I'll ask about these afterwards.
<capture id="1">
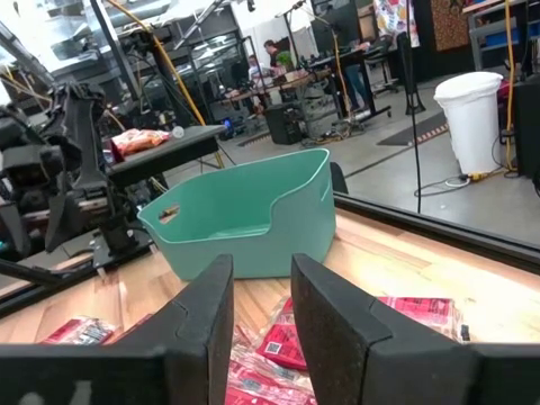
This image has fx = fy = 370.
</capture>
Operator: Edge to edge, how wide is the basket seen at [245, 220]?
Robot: Around 25.9 centimetres
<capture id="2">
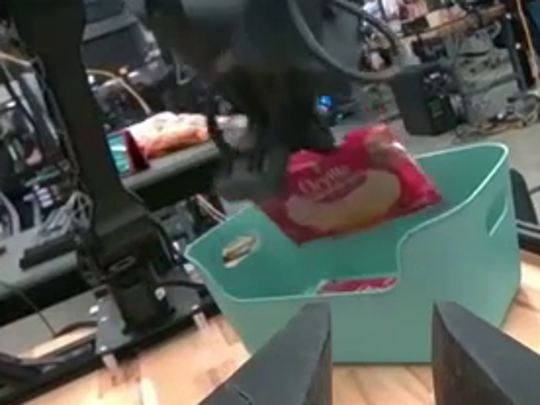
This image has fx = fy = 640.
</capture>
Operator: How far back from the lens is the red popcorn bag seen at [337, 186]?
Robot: Around 53.7 centimetres
